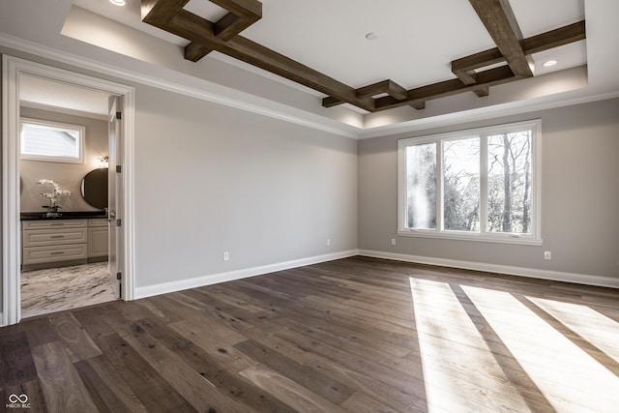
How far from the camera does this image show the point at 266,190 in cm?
486

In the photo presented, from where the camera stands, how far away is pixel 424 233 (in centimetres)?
566

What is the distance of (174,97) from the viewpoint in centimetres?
379

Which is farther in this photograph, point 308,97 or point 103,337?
point 308,97

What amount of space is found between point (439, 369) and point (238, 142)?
3685 mm

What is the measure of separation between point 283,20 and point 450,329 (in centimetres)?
323

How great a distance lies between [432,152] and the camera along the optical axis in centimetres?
569

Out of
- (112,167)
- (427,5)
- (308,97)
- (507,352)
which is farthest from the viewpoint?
(308,97)

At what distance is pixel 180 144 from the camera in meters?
3.85

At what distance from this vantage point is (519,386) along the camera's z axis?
183 centimetres

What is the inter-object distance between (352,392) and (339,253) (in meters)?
4.42

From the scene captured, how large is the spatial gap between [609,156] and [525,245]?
1.54 m

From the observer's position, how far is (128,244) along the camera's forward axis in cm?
340

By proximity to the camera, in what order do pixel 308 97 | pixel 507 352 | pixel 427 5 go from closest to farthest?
pixel 507 352 → pixel 427 5 → pixel 308 97

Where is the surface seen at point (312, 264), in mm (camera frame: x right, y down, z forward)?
(60, 1034, 5516)

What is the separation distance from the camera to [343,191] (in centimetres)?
630

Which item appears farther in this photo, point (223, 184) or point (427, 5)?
point (223, 184)

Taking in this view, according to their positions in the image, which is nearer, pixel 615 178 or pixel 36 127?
pixel 615 178

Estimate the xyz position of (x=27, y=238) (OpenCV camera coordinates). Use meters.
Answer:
(-4.50, 0.51, 4.94)

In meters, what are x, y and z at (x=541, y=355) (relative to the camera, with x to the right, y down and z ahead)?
(1.65, 1.06, 2.21)

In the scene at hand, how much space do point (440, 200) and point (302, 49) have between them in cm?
355

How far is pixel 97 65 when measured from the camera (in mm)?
3174

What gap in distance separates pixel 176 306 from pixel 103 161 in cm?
440
